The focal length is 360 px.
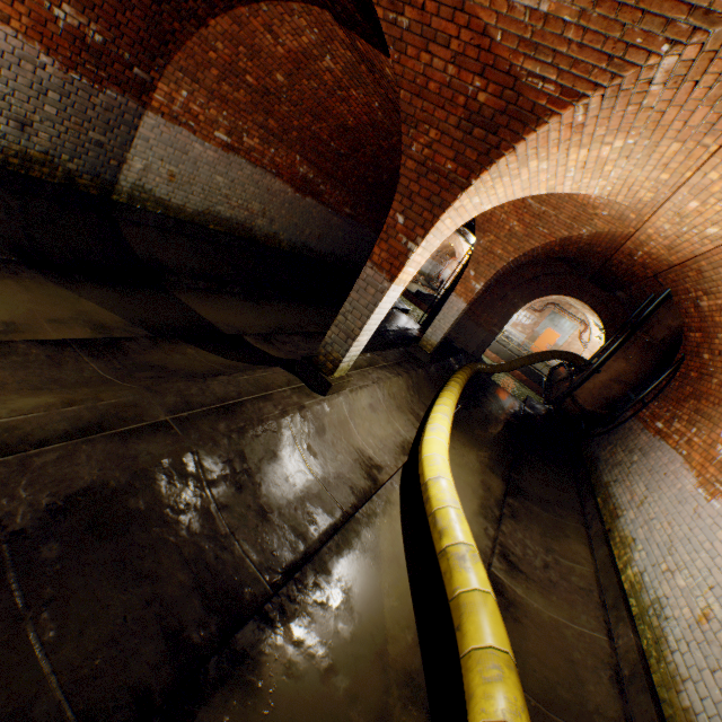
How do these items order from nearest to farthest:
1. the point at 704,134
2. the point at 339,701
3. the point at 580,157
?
the point at 339,701 → the point at 704,134 → the point at 580,157

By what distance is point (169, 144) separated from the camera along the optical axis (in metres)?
6.34

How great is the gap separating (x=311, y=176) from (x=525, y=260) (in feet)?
18.9

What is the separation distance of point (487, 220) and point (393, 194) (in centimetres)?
514

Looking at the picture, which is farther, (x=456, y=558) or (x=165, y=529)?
(x=456, y=558)

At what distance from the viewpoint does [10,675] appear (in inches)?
68.9

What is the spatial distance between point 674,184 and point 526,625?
5.15 metres

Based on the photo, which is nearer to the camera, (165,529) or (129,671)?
(129,671)

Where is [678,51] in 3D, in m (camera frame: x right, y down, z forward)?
(2.00, -1.95, 2.28)

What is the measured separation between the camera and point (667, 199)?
14.3ft

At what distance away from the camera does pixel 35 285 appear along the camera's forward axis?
444 cm

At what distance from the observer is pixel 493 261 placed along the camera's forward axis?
27.8 ft

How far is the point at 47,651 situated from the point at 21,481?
0.94 metres

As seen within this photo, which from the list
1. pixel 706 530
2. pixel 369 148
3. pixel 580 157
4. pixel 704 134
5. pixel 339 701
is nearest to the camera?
pixel 339 701

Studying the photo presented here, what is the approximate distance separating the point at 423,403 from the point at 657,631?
4813 mm

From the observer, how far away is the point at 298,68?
6.50 m

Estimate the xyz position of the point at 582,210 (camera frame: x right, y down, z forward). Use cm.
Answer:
(390, -265, 635)

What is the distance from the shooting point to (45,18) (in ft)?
14.4

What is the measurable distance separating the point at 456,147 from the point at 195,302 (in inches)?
191

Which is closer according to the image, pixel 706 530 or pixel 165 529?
pixel 165 529

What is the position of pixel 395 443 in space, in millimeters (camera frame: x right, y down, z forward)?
(551, 1328, 5781)

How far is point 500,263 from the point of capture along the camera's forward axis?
840 centimetres

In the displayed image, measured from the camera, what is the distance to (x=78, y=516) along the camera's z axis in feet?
7.42
